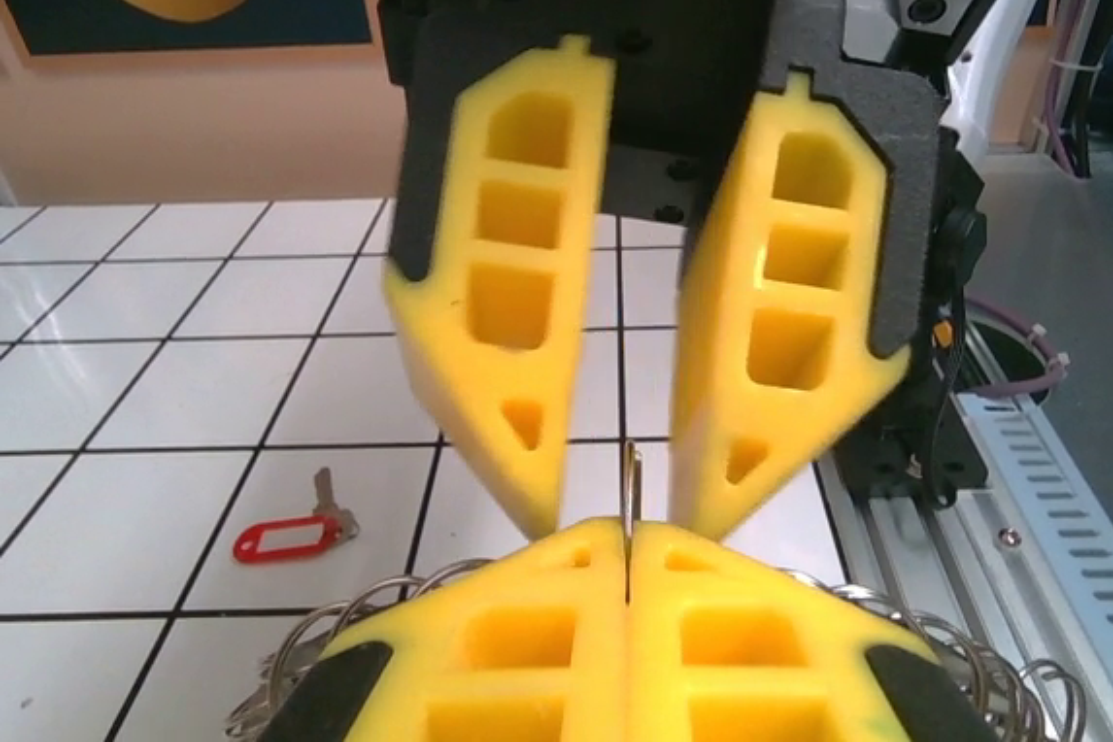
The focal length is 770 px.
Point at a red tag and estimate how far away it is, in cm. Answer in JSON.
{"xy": [247, 548], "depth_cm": 36.1}
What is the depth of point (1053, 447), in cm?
40.2
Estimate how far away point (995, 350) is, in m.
0.464
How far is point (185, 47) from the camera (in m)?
0.671
